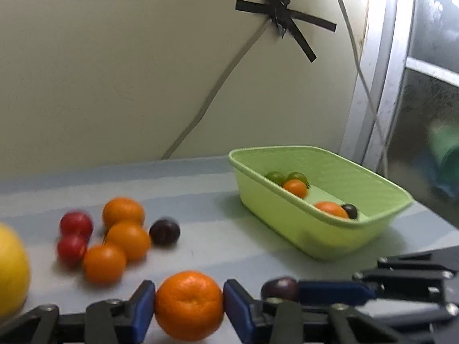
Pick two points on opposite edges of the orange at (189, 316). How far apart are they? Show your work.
True size ≈ 3.3 cm
Edges: (189, 270), (189, 342)
Size in pixels = 342 − 270 = 72 px
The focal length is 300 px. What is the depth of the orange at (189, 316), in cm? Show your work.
Distance = focal length × true size / size in pixels = 300 × 3.3 / 72 = 13.8 cm
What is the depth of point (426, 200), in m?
0.54
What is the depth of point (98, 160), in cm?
43.7
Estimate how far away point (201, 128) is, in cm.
48.5
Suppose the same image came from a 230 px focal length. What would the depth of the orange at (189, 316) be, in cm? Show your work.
Distance = focal length × true size / size in pixels = 230 × 3.3 / 72 = 10.5 cm
